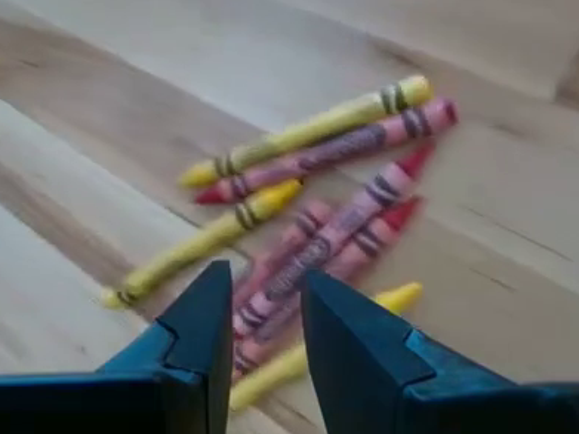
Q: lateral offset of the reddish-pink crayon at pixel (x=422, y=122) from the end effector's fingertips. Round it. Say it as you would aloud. Right: five centimetres
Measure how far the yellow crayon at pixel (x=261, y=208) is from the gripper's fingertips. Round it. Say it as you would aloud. Six centimetres
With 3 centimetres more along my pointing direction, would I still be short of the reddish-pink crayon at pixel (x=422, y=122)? Yep
